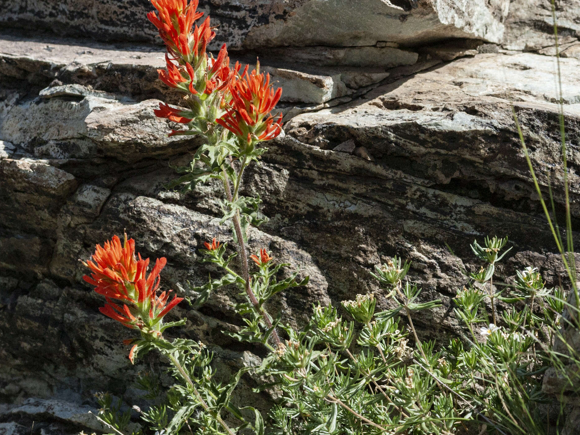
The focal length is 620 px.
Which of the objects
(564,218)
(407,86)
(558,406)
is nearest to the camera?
(558,406)

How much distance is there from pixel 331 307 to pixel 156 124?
1625mm

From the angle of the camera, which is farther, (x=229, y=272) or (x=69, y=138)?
(x=69, y=138)

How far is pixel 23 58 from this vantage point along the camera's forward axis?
4382 mm

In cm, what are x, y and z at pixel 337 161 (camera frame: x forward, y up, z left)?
(375, 34, -29)

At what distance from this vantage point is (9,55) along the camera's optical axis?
4425 mm

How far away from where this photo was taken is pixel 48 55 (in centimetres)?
442

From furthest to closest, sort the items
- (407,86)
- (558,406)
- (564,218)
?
(407,86), (564,218), (558,406)

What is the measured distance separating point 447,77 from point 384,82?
42 cm

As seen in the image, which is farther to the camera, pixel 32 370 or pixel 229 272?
pixel 32 370

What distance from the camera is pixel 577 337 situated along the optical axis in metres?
2.44

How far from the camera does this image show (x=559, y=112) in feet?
11.4

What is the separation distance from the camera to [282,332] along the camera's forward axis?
3.73 meters

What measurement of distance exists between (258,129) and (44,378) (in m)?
2.68

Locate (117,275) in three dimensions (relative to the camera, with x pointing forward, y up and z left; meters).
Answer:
(2.51, -0.24, 0.71)

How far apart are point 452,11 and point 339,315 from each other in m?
2.07

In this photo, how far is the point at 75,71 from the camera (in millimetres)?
4192

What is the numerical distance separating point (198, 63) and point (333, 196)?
136cm

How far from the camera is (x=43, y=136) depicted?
4.15 metres

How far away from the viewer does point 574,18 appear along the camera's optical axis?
4.47m

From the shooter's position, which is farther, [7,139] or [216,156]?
[7,139]

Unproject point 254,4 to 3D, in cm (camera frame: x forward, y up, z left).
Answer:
(414, 142, 24)

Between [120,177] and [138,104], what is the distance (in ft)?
1.63
